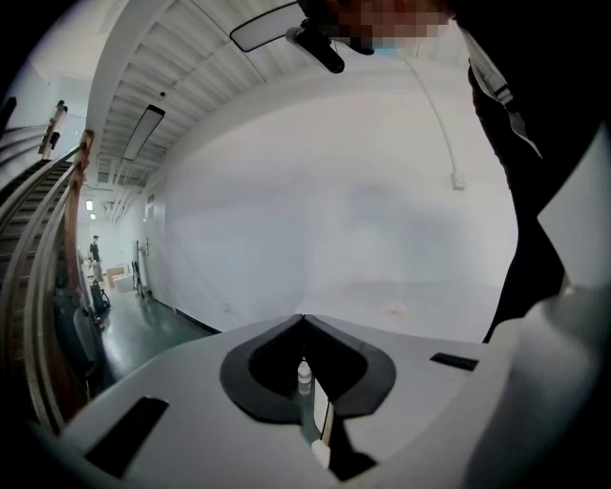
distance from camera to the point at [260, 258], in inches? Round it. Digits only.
40
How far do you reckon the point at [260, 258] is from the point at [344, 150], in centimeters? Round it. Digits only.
92
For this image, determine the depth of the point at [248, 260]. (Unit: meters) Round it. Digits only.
1.05
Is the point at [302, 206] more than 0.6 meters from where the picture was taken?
Yes.
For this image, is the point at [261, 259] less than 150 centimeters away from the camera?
Yes.
